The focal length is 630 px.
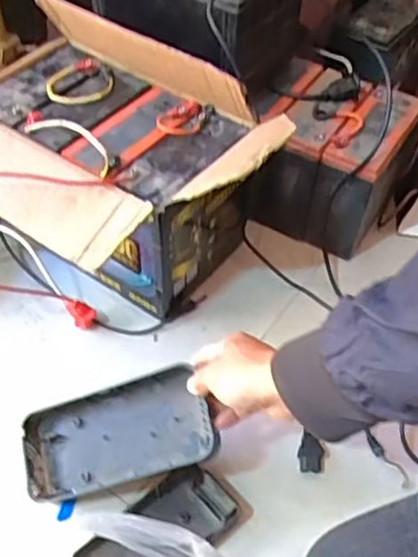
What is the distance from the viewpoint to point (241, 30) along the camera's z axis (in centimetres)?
86.8

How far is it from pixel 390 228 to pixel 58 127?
49.7 cm

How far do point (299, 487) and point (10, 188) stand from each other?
0.460 meters

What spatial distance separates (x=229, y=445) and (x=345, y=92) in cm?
49.3

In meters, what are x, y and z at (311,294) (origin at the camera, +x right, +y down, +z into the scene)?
(0.141, 0.023, 0.866)

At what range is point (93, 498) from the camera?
65.8cm

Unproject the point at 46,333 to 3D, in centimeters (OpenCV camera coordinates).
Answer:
(-20.9, 7.1, 79.8)

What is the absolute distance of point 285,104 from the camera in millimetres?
854

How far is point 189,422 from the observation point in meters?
0.640

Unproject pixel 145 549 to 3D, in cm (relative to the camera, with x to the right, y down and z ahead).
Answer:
(-3.3, 14.2, 31.9)

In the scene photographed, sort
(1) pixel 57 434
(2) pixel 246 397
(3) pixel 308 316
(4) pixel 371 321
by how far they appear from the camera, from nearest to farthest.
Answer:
(4) pixel 371 321 → (2) pixel 246 397 → (1) pixel 57 434 → (3) pixel 308 316

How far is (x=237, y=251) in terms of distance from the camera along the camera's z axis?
873 mm

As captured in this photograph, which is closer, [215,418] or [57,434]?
[215,418]

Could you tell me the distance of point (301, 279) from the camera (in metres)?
0.873

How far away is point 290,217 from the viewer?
903 millimetres

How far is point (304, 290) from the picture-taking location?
0.867 m

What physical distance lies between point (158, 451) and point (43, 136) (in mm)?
386

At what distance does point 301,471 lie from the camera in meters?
0.701

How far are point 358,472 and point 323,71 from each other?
54.8 cm

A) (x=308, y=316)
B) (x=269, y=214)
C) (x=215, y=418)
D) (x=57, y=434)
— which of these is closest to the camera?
(x=215, y=418)

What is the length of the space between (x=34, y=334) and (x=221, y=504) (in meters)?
0.324

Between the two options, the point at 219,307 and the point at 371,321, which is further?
the point at 219,307
